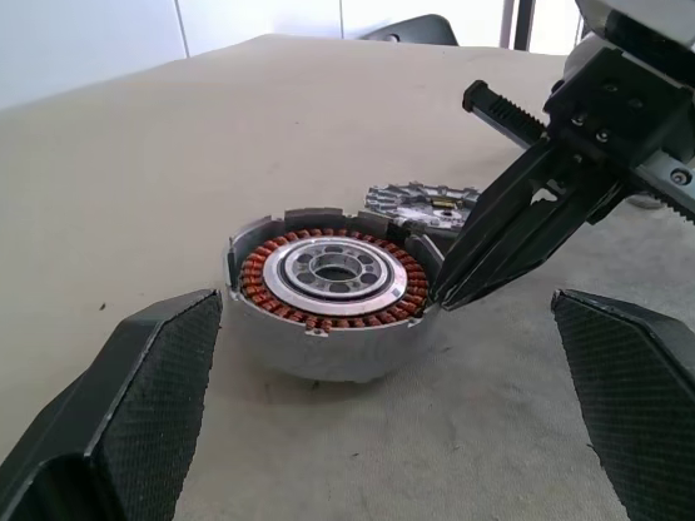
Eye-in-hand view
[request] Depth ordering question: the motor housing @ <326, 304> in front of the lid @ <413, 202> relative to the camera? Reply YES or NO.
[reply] YES
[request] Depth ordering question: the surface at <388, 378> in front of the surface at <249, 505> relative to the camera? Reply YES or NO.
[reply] NO
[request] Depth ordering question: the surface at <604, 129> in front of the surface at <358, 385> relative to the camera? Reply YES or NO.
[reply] YES
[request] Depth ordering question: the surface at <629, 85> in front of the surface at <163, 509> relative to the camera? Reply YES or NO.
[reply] NO
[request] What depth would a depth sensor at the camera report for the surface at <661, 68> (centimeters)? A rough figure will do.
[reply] 15cm
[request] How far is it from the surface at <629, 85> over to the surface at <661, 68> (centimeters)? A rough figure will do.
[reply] 1cm
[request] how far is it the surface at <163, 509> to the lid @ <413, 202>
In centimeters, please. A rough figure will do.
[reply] 21cm
